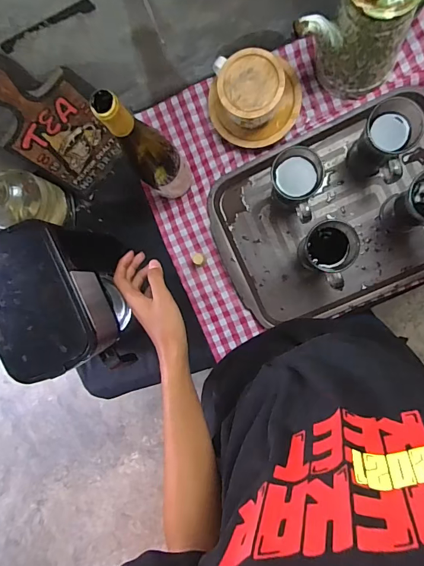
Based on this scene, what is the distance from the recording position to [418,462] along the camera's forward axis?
0.248 m

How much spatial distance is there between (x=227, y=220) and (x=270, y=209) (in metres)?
0.080

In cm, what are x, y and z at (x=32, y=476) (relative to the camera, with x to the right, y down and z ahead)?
(-72.5, 78.4, 154.3)

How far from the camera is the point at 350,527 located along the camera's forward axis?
0.215 metres

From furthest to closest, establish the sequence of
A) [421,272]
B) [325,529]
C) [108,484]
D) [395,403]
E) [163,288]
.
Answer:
[108,484] > [421,272] > [163,288] > [395,403] > [325,529]

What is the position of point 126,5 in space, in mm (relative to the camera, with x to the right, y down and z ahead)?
(-108, -350, 508)

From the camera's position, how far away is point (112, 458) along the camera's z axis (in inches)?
60.24

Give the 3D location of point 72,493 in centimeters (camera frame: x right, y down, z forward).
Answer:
(-56.2, 84.7, 152.8)

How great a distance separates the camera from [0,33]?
0.474m

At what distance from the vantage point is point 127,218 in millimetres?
756

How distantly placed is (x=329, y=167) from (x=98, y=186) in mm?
430

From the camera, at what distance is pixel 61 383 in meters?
1.560

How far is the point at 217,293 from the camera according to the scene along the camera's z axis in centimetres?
72.8

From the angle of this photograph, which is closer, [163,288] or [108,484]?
[163,288]

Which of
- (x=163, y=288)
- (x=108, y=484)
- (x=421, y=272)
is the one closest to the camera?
(x=163, y=288)

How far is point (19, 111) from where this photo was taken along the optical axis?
0.561 metres

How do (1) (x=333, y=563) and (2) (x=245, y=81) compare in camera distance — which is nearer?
(1) (x=333, y=563)

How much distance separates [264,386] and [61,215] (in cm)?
54.1

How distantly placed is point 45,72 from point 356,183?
52.5 cm

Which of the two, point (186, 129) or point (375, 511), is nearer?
point (375, 511)

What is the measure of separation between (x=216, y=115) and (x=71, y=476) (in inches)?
58.04

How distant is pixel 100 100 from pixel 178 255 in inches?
13.92

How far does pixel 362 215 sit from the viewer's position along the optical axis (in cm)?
69.4
